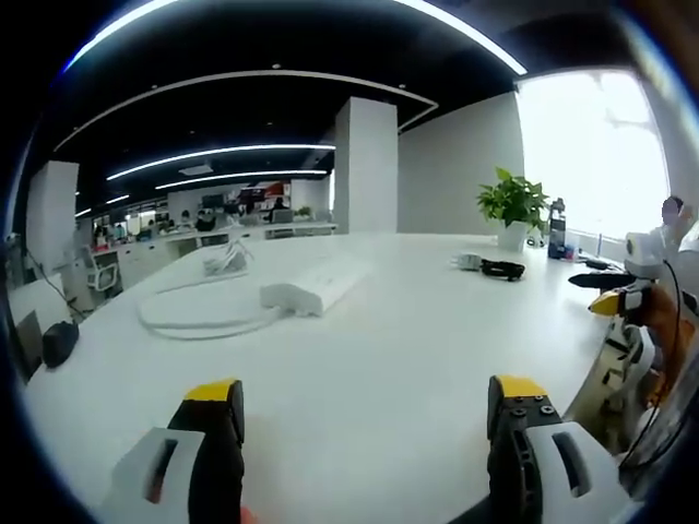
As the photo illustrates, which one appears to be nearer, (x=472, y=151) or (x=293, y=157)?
(x=472, y=151)

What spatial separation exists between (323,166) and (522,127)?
4.635m

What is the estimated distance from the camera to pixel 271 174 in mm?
4997

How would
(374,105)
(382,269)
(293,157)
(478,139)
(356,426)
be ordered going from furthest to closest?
(293,157)
(374,105)
(478,139)
(382,269)
(356,426)

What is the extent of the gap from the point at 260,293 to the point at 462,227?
2973 millimetres

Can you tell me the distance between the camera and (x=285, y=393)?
127 mm

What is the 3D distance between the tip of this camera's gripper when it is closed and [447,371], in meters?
0.071

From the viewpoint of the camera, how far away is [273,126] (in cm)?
356.8

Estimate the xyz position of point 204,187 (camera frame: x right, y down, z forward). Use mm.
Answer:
(-3765, -2100, 4416)

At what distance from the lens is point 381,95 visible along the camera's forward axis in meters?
2.668

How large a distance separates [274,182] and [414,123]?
11.610 feet

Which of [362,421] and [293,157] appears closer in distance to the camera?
[362,421]

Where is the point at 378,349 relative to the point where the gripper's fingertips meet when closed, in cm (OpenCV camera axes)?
(1.8, 1.2, 5.9)

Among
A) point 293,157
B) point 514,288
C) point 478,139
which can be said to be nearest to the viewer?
point 514,288

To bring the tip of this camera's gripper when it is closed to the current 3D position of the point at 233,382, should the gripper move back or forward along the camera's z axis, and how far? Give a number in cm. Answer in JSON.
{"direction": "back", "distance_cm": 3.4}

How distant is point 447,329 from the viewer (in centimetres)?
21.4

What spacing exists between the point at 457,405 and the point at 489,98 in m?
3.272

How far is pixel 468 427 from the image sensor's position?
0.095 metres

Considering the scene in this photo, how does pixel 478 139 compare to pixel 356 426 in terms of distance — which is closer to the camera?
pixel 356 426

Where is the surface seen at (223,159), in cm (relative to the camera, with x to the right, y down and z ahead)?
(-316.8, -264.2, 421.9)

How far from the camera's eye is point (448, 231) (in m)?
3.027

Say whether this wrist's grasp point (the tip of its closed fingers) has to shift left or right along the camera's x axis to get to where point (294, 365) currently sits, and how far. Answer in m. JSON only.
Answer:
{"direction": "left", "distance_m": 0.046}

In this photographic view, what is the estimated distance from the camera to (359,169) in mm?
2709

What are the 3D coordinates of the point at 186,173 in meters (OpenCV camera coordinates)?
(-4.186, -2.428, 4.020)

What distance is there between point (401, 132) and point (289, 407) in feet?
14.979

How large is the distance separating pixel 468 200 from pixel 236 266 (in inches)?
113.81

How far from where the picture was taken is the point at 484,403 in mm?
110
